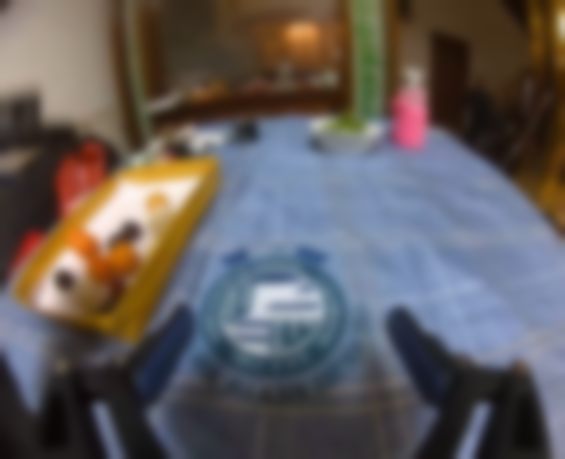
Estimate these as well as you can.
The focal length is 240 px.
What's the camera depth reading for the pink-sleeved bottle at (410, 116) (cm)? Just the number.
42.9

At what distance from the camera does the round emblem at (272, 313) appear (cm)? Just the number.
18.0

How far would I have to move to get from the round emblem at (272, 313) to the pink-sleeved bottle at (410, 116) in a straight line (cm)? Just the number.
48.4

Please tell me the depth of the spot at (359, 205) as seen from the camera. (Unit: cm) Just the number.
29.4

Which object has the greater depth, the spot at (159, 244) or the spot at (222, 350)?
spot at (159, 244)

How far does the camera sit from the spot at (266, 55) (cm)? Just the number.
116.7

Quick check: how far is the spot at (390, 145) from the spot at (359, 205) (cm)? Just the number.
29.2

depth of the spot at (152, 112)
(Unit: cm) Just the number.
124.1

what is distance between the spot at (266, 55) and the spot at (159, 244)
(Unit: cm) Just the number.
141.7

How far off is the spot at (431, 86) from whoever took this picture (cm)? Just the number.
325.4

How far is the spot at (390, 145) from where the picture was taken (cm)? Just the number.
49.0

